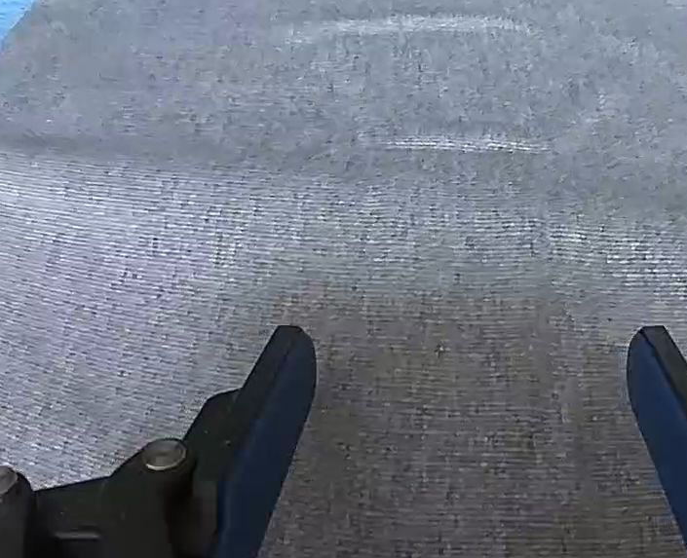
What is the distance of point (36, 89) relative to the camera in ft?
0.685

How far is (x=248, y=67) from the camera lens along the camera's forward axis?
0.664 ft

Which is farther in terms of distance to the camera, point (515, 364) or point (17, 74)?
point (17, 74)

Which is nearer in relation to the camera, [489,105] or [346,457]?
[346,457]

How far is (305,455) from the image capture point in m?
0.125

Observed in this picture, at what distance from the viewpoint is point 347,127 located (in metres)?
0.179

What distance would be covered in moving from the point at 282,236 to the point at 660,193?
4.24 inches

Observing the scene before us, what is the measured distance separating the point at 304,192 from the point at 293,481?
80 millimetres

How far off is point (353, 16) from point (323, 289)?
4.87 inches

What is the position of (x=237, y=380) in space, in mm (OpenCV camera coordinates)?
(-25, 24, 137)

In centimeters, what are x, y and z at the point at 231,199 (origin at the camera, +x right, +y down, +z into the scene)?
(-3.2, -2.2, 16.7)

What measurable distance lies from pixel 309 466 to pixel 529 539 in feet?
0.156

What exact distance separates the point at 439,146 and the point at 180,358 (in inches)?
3.73

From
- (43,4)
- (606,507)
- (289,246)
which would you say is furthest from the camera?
(43,4)

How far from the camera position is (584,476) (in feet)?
0.376

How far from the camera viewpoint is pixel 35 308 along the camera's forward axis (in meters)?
0.152

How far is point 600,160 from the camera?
6.39 inches

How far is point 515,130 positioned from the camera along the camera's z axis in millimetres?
172

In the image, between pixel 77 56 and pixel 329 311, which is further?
pixel 77 56

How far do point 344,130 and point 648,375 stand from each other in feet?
0.385

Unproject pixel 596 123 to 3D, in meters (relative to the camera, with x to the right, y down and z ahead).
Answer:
(0.079, -0.048, 0.171)

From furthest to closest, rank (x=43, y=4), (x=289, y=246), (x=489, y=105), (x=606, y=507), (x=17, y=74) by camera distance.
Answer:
(x=43, y=4), (x=17, y=74), (x=489, y=105), (x=289, y=246), (x=606, y=507)

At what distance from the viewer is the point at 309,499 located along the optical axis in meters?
0.120
